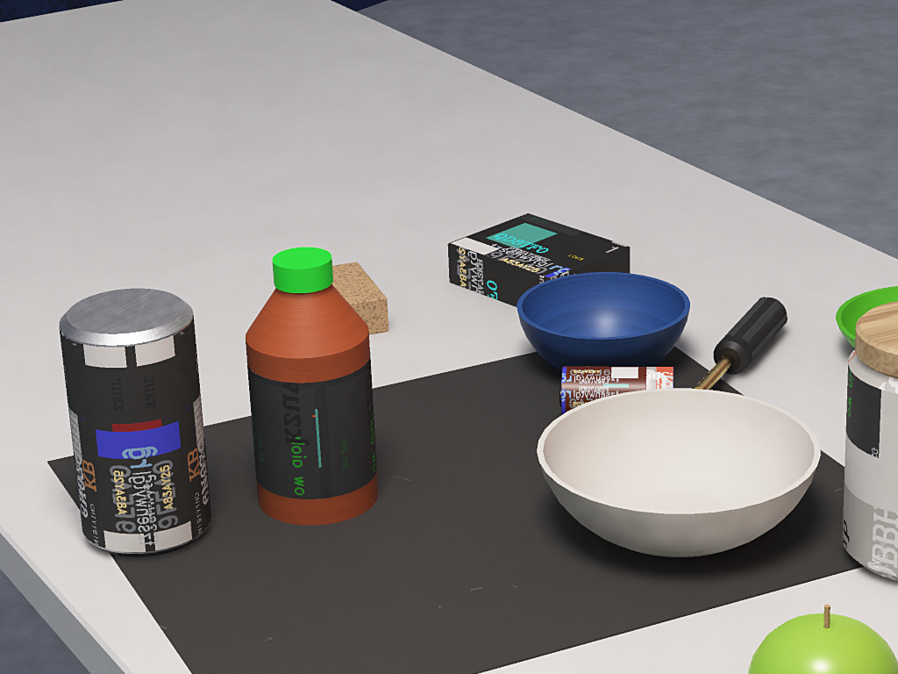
Quick one: depth of the bottle at <311, 397>? Answer: 1.17 m
Between the bowl at <603, 316> and pixel <142, 462>, which is at greater depth? Answer: The bowl at <603, 316>
Let me check the distance from the screwdriver at <745, 340> to the bottle at <311, 397>. Answer: 0.30 m
Depth of the screwdriver at <745, 340> from the viewer? Answer: 1.34 m
In this picture, how far from the camera is the box at <529, 256>? Answer: 1.45 m
